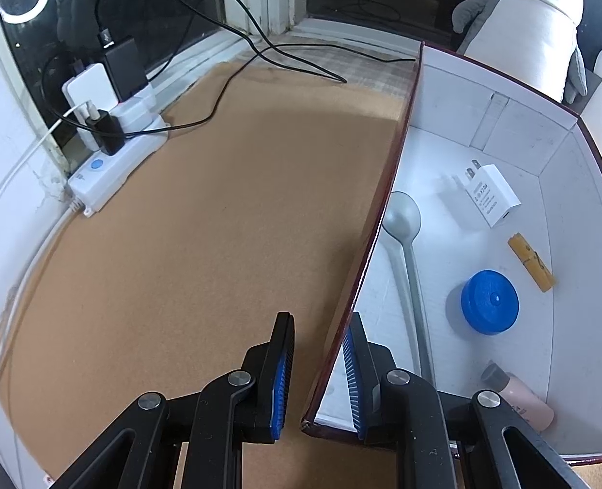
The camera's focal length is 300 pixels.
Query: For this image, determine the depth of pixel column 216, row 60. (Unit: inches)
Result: 15.2
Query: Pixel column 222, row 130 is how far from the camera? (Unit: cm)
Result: 29.5
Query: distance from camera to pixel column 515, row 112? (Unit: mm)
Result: 226
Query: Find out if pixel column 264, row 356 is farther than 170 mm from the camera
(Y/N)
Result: N.
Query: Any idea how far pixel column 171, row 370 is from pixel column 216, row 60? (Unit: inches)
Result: 16.8
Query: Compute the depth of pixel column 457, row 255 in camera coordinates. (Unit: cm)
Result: 21.7
